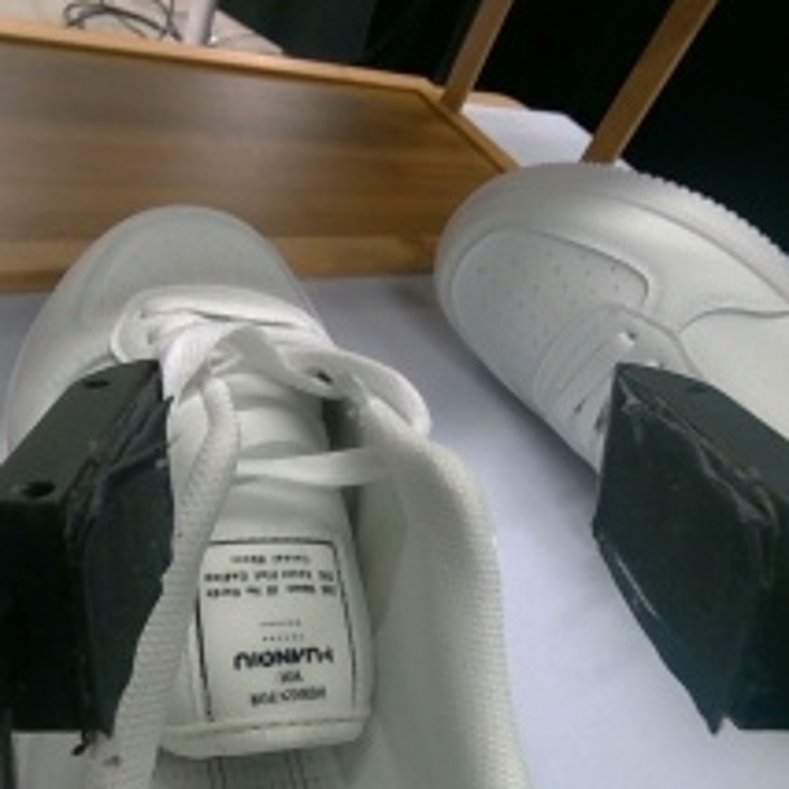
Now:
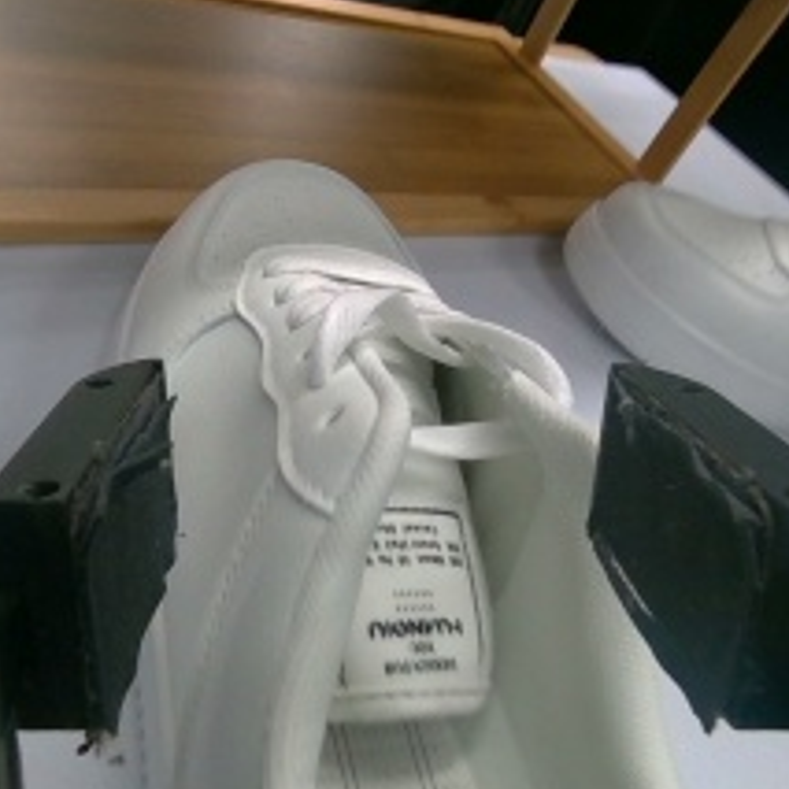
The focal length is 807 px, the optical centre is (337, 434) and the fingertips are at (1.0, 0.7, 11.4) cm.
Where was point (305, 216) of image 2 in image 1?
[195, 259]
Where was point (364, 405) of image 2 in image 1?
[196, 433]
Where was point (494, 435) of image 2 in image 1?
[357, 462]
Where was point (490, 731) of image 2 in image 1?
[372, 760]
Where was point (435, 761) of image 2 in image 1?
out of view
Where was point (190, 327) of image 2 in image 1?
[68, 369]
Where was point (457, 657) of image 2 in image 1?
[326, 685]
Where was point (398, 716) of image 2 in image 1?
[266, 747]
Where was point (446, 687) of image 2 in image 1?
[315, 715]
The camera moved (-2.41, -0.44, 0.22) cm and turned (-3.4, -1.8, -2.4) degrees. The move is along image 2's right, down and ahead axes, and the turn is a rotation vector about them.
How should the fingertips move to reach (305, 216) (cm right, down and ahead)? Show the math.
In image 1: (195, 259)
Lens distortion: small
With the camera's turn undone = (195, 259) rotated by (3.4, 1.8, 2.4) degrees = (228, 204)
Disparity in x = 228 - 305 = -77 px
Pixels from centre = 228 - 337 = -109 px
Depth = (focal length * move right - pixels from centre * move ahead) / disparity = (807 * (-2.41) - (-109) * 0.22) / (-77) = (-1944.87 - (-23.98)) / (-77) = -1920.89 / (-77) = 24.9 cm
Right of the camera = (x - centre x) * depth / focal length = (305 - 337) * 24.9 / 807 = -1.0 cm
Down from the camera = (y - centre y) * depth / focal length = (216 - 434) * 24.9 / 807 = -6.7 cm
From the fingertips = (right, down, depth) - fingertips = (-1.0, -6.7, 24.9) - (1.0, 0.7, 11.4) = (-2.0, -7.4, 13.5) cm
Would closing now pinch that exact spot? no
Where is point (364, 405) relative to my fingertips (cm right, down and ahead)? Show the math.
In image 1: (196, 433)
Lens distortion: small
With the camera's turn undone = (196, 433) rotated by (3.4, 1.8, 2.4) degrees = (223, 380)
Disparity in x = 223 - 364 = -141 px
Pixels from centre = 223 - 337 = -114 px
Depth = (focal length * move right - pixels from centre * move ahead) / disparity = (807 * (-2.41) - (-114) * 0.22) / (-141) = (-1944.87 - (-25.08)) / (-141) = -1919.79 / (-141) = 13.6 cm
Right of the camera = (x - centre x) * depth / focal length = (364 - 337) * 13.6 / 807 = 0.5 cm
Down from the camera = (y - centre y) * depth / focal length = (405 - 434) * 13.6 / 807 = -0.5 cm
From the fingertips = (right, down, depth) - fingertips = (0.5, -0.5, 13.6) - (1.0, 0.7, 11.4) = (-0.5, -1.2, 2.2) cm
Would closing now pinch that exact spot? no
